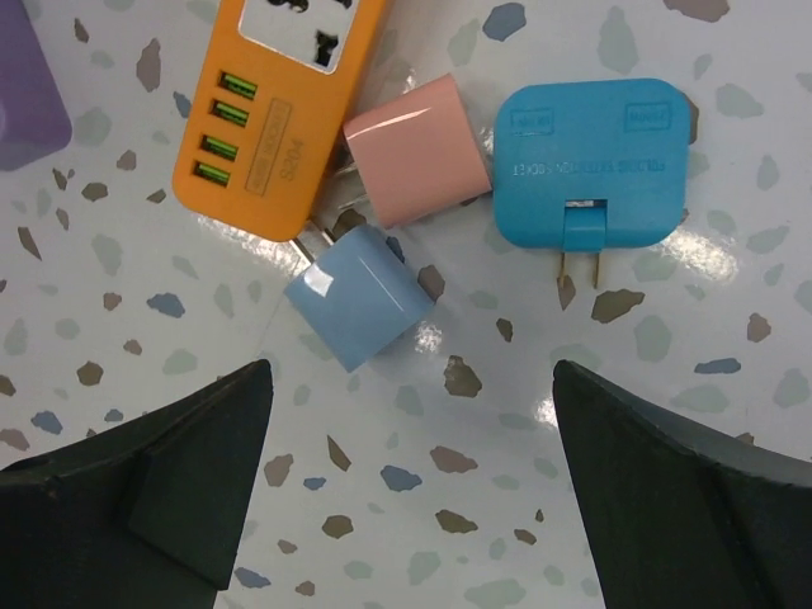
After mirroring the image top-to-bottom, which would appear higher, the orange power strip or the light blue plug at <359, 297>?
The light blue plug.
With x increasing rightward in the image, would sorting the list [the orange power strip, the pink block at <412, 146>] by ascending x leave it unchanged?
Yes.
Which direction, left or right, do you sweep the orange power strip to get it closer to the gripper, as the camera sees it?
Right.
